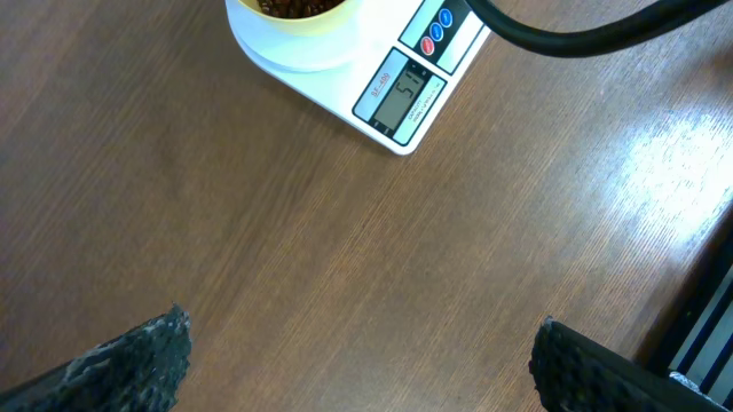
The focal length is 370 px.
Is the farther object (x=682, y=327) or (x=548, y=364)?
(x=682, y=327)

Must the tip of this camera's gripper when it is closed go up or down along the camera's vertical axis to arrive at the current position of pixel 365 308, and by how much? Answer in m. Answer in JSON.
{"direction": "down", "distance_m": 0.055}

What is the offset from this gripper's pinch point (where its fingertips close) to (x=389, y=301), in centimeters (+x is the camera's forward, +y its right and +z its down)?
(22.6, 2.1, 4.8)

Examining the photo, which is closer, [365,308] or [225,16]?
[365,308]

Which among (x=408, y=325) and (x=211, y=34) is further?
(x=211, y=34)

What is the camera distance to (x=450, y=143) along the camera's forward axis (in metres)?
0.328

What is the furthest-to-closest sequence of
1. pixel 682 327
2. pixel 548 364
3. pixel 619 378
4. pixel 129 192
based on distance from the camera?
pixel 129 192 → pixel 682 327 → pixel 548 364 → pixel 619 378

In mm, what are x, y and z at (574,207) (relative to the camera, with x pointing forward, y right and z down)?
(317, 178, 1)

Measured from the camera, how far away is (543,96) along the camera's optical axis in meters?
0.326

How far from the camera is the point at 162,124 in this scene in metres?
0.347

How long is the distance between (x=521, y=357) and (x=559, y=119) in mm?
207

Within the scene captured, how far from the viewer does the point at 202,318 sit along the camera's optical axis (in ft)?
1.085

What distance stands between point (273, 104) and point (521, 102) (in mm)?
223

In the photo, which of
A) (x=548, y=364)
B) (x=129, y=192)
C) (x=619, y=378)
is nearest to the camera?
(x=619, y=378)

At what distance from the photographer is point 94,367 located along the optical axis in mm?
65

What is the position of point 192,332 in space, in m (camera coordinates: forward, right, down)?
(0.330, -0.156, 0.113)

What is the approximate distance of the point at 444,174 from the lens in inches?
12.84

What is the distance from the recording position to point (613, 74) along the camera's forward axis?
0.323 metres

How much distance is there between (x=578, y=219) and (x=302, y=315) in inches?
9.92

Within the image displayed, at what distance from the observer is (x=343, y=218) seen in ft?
1.080

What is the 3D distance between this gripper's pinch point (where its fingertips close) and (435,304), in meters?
0.237

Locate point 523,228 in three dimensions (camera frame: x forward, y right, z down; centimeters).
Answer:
(31.9, 13.5, 1.9)

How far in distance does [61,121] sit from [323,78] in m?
0.261

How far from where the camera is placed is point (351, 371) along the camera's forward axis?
31.9 centimetres

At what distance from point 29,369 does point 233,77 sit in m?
0.327

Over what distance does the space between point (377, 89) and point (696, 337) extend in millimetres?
323

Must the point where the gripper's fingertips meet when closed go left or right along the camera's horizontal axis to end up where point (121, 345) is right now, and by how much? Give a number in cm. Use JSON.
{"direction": "left", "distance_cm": 4.8}
